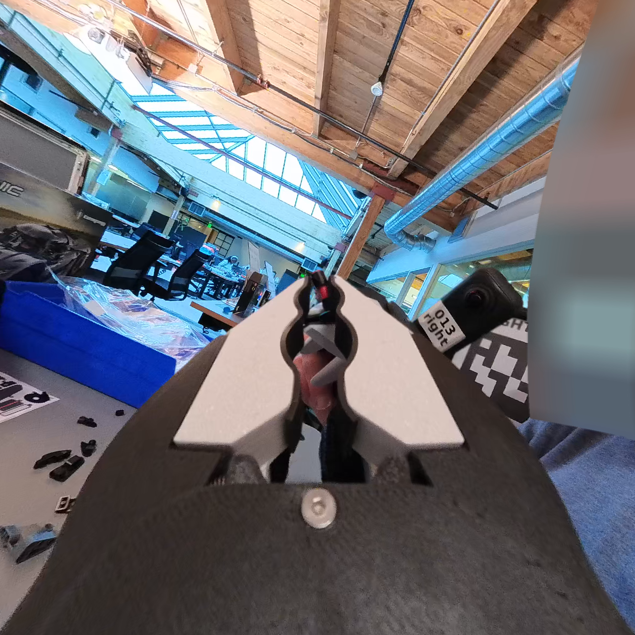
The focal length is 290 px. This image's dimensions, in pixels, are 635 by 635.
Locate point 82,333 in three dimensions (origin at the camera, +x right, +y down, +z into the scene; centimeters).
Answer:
(-35.8, 2.3, 44.5)

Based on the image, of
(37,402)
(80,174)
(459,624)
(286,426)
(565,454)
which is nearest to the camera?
(459,624)

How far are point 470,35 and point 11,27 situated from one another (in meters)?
6.935

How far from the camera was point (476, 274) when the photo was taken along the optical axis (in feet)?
0.743

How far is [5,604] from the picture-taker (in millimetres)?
203

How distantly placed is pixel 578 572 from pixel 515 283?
14.770ft

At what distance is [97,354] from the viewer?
1.479 feet

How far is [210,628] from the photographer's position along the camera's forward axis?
0.129 feet

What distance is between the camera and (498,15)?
69.44 inches

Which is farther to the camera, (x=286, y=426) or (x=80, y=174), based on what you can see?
(x=80, y=174)

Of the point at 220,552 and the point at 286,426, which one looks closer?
the point at 220,552

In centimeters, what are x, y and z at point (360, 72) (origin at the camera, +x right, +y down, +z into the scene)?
(46.1, -262.8, 297.2)

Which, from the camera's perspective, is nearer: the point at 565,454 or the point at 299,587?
the point at 299,587

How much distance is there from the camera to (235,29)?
3191 millimetres

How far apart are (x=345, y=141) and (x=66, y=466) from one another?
4.725 meters

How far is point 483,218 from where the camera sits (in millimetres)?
3663

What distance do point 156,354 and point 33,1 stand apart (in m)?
6.352

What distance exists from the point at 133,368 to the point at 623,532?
569 millimetres

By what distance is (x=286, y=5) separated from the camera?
2645 millimetres

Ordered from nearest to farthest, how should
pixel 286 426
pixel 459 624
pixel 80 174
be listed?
pixel 459 624
pixel 286 426
pixel 80 174

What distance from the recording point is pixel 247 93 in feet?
13.093

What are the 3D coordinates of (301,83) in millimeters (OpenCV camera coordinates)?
(-193, -2972, 3534)

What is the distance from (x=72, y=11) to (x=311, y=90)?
329.8 cm
